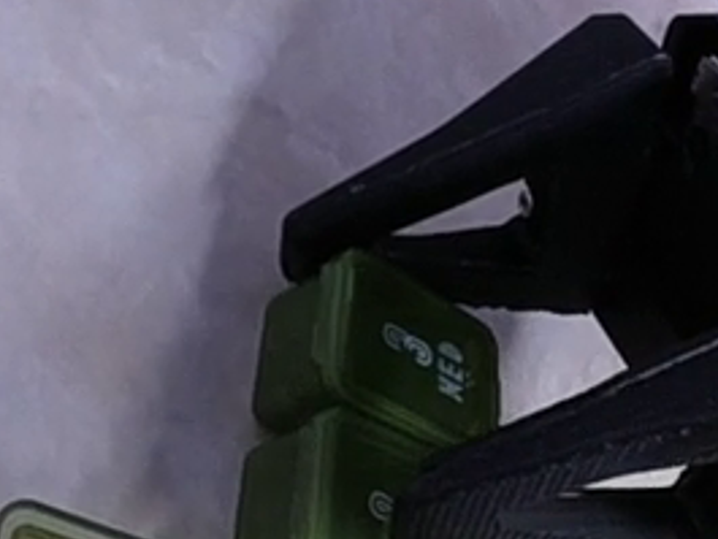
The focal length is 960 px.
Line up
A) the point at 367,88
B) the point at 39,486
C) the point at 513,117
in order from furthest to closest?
the point at 367,88
the point at 513,117
the point at 39,486

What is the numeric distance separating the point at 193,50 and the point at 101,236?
0.168ft

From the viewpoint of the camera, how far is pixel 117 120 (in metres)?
0.17

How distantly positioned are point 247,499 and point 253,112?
0.269ft

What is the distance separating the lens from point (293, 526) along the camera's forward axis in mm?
131

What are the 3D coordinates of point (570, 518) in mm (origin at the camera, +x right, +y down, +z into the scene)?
(32, 39, 142)

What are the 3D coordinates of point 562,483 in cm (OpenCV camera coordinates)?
(2.8, 3.0, 13.0)

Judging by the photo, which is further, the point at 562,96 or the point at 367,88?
the point at 367,88

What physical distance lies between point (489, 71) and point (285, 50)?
0.08 metres

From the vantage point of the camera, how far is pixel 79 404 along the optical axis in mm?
140

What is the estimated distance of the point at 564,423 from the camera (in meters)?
0.13

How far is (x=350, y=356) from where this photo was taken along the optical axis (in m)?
0.15

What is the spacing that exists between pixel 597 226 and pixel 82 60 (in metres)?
0.10

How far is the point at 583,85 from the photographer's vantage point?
167 millimetres

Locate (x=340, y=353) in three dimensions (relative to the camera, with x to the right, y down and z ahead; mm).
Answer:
(-3, 13, 147)

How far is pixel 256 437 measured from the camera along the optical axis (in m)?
0.16

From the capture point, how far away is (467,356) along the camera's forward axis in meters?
0.17

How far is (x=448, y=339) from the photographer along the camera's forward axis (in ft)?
0.54

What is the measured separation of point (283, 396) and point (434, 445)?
2.6cm

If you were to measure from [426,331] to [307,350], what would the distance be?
23 millimetres

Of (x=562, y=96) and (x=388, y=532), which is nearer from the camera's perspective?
(x=388, y=532)

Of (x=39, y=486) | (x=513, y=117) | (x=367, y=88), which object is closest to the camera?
(x=39, y=486)
